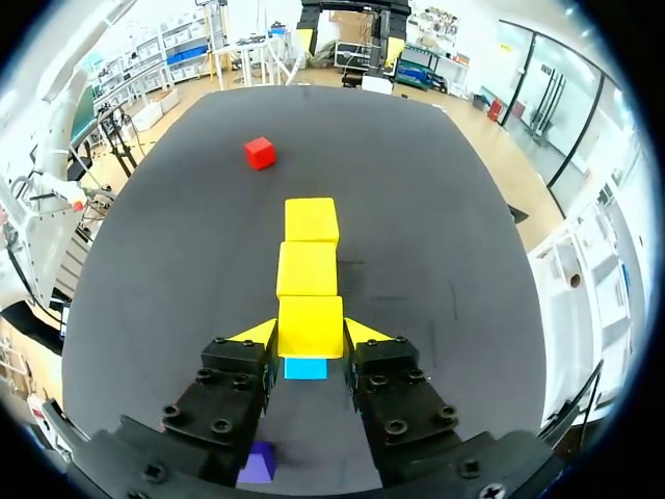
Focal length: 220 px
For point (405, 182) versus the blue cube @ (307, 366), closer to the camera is the blue cube @ (307, 366).
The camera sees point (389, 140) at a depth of 33.3 cm.
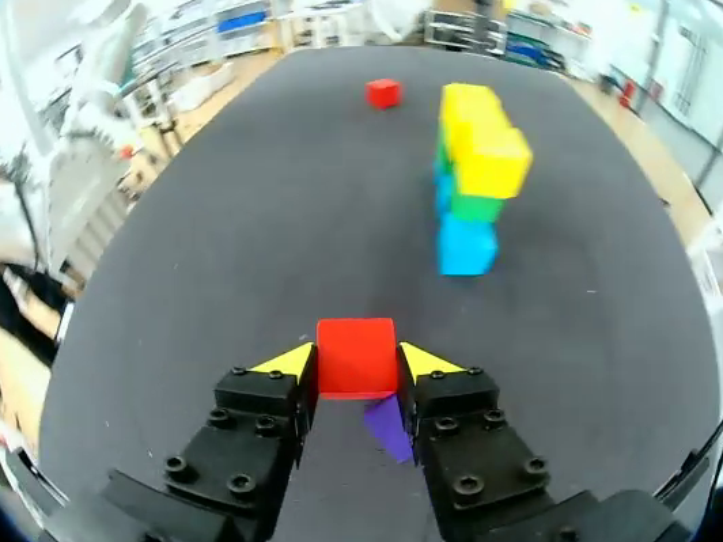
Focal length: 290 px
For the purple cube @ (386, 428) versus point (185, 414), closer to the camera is the purple cube @ (386, 428).
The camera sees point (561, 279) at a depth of 18.1 cm.
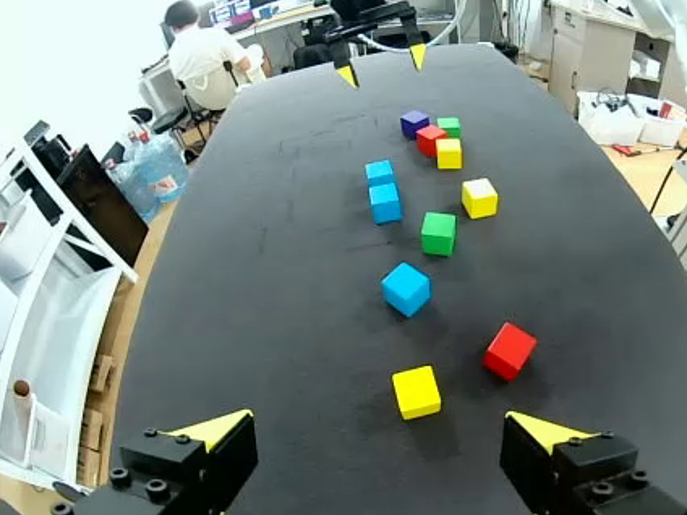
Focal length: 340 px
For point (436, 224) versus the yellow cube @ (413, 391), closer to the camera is the yellow cube @ (413, 391).
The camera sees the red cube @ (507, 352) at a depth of 22.9 cm.
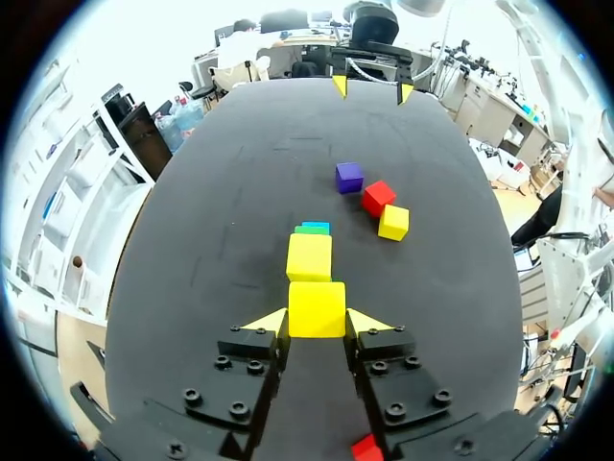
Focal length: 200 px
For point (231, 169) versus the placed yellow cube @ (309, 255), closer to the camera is the placed yellow cube @ (309, 255).
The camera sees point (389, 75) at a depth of 188.6 cm.
